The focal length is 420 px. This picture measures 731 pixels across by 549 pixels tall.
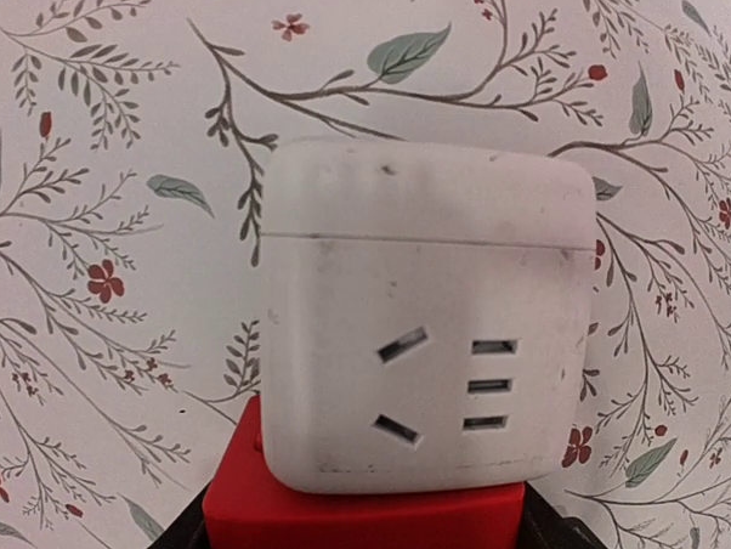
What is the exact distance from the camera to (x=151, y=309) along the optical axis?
119 mm

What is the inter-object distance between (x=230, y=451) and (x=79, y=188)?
0.10m

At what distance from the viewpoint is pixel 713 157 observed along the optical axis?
13.5 centimetres

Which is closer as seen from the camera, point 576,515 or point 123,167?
point 123,167

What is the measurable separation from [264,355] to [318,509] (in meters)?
0.03

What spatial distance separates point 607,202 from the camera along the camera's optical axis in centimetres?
13.1

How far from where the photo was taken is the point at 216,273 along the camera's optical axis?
0.394ft

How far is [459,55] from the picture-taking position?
0.12m

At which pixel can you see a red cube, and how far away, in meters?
(358,515), 0.062 meters

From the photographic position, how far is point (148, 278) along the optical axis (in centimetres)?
11.8

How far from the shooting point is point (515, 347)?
2.39 inches

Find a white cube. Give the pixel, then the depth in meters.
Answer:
(425,315), 0.058 meters

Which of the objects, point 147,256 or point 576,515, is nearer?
point 147,256

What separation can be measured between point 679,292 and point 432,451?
0.14 meters

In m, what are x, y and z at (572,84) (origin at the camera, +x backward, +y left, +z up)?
(-0.126, -0.075, 0.069)

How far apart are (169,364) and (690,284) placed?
0.20m

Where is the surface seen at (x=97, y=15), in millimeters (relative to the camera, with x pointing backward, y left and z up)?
(-108, 97, 94)

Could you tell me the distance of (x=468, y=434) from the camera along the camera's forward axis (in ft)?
0.20

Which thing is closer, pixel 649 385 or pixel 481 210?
pixel 481 210
